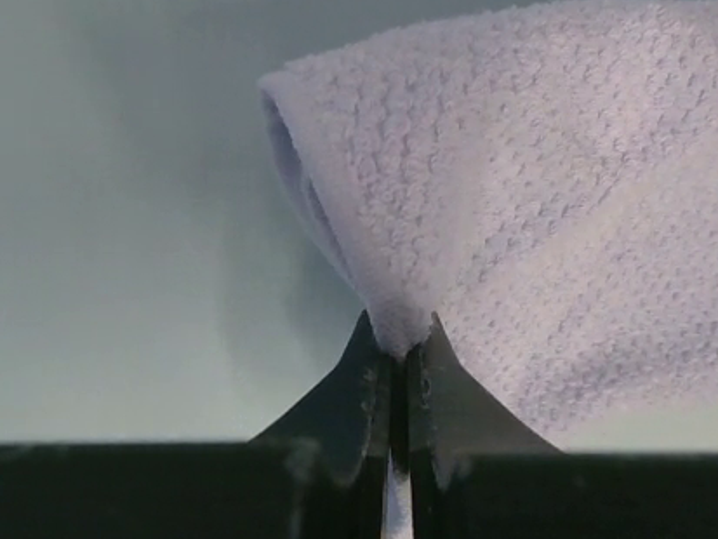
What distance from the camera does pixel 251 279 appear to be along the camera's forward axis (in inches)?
7.38

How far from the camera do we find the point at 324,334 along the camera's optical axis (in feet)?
0.65

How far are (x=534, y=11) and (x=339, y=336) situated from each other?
0.335 feet

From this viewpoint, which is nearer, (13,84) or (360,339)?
(360,339)

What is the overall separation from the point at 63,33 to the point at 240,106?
42mm

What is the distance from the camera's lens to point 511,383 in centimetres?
18.9

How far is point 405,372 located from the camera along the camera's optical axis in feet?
0.35

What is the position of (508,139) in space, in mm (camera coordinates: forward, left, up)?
(156, -35, 30)

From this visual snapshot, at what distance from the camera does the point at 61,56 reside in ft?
0.52

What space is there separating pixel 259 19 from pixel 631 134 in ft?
0.31

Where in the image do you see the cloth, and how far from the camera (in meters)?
(664, 186), 0.178 meters

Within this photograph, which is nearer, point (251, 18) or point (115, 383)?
point (251, 18)

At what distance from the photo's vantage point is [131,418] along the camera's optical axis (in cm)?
20.2

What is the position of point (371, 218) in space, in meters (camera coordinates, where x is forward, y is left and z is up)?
(0.149, -0.003, 0.012)

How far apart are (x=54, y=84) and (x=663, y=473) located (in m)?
0.16

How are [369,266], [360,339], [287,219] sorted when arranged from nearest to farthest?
[360,339] → [369,266] → [287,219]

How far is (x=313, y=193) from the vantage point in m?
0.15

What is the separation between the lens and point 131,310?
187mm
